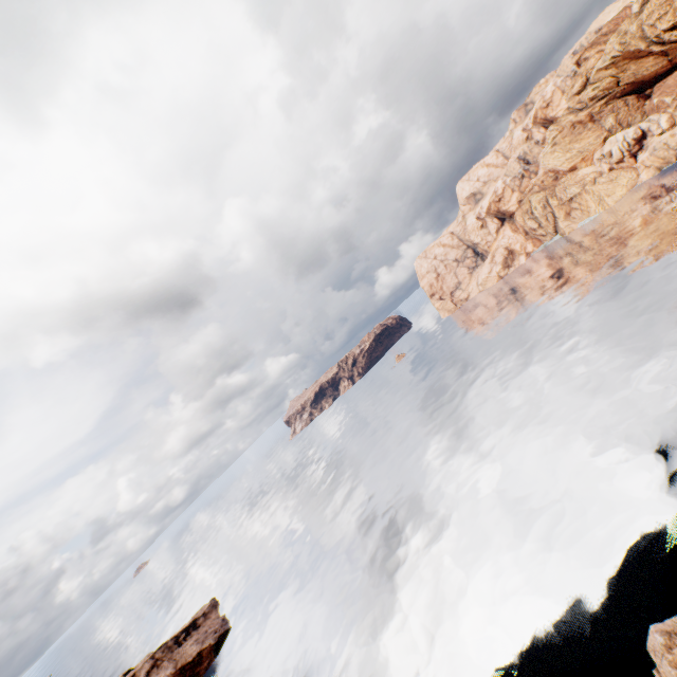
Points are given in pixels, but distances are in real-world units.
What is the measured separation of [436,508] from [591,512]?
20.1m

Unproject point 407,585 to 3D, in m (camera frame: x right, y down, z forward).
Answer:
(7.78, 27.75, 38.03)

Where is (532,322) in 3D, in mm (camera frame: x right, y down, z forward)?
(40786, -3445, 71125)

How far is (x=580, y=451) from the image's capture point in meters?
35.0

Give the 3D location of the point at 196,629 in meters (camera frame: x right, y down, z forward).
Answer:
(-29.00, 59.40, 69.00)

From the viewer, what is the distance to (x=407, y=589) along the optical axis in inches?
1478

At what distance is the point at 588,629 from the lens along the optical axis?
22656 mm

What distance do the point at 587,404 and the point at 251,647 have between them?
5966cm

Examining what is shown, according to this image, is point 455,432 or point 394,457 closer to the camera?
point 455,432

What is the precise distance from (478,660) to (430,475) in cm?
2738

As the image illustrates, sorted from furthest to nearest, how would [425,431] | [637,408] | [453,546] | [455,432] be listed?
[425,431] > [455,432] > [453,546] > [637,408]

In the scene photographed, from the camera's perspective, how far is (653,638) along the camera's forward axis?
18.7 m

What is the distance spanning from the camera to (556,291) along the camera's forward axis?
74.6m

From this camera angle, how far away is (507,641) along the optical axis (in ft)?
84.6

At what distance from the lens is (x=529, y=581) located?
2822cm

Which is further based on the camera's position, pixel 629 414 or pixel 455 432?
pixel 455 432

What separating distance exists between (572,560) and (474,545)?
413 inches

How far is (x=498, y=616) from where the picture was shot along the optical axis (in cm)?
2781

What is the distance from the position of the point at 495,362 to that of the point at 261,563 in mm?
68318

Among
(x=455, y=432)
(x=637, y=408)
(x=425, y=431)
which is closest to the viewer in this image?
(x=637, y=408)

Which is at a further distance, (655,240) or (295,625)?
(655,240)

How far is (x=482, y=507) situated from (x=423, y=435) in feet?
91.0

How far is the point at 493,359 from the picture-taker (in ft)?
233
